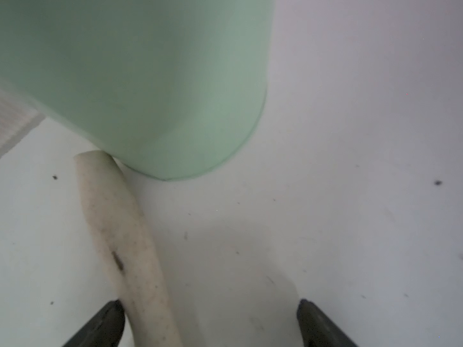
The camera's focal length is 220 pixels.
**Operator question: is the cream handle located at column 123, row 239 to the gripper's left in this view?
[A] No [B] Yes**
[B] Yes

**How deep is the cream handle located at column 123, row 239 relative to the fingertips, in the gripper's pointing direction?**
1.9 cm

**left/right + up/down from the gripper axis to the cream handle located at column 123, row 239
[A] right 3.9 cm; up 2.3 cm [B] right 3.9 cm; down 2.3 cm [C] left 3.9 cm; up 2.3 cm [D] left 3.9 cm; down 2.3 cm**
[C] left 3.9 cm; up 2.3 cm

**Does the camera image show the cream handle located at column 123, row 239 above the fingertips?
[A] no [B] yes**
[B] yes

